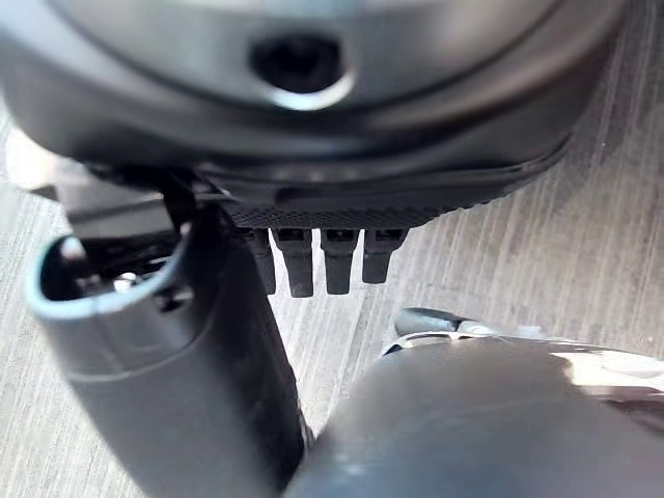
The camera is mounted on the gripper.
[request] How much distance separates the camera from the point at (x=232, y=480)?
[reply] 2.5 inches
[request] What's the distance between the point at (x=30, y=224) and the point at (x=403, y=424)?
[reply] 31.1 inches
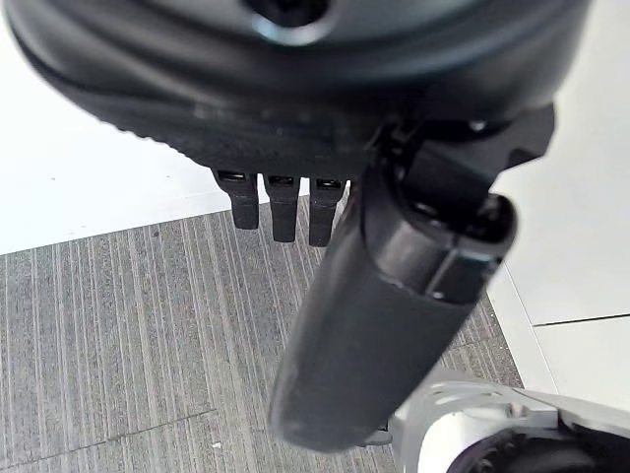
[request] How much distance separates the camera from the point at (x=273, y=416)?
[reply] 3.4 inches
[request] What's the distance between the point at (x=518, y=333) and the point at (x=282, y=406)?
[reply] 28.3 inches
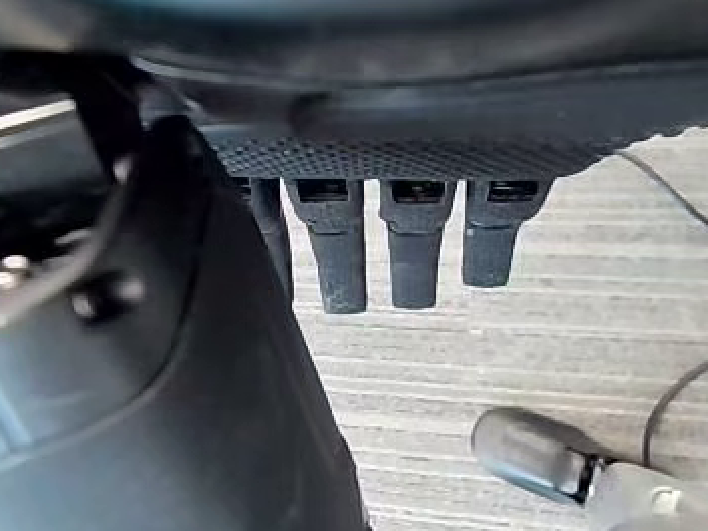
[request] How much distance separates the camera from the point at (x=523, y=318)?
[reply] 25.5 inches
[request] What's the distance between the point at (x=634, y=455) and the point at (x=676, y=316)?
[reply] 5.7 inches
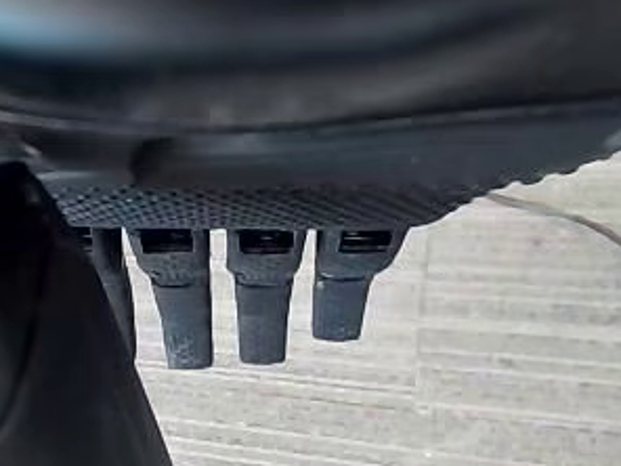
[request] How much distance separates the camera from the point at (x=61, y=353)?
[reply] 2.3 inches
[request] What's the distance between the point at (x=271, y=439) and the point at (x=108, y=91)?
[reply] 26.3 inches
